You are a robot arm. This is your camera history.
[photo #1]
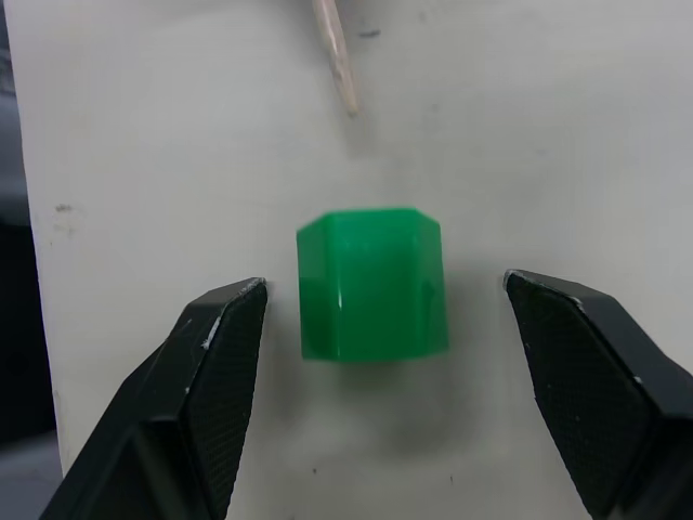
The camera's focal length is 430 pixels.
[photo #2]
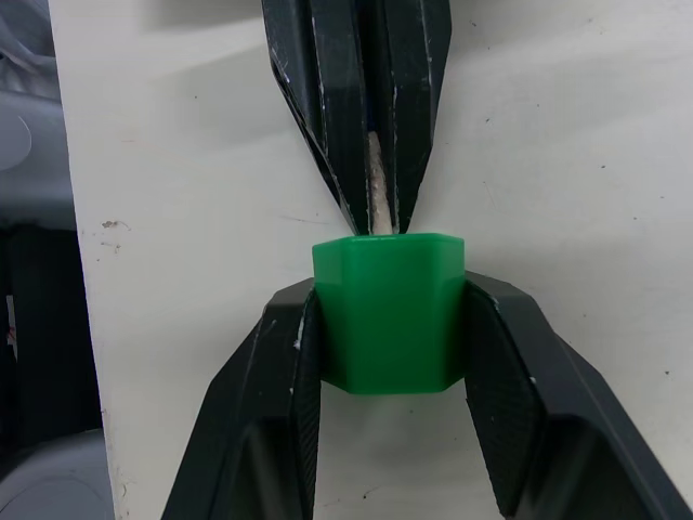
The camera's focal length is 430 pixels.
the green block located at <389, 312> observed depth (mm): 78
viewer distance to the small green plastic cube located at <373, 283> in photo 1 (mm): 81
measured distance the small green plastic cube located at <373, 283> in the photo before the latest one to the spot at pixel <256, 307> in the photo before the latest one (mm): 28
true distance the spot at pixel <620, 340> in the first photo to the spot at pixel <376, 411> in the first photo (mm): 55
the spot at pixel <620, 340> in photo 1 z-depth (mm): 65
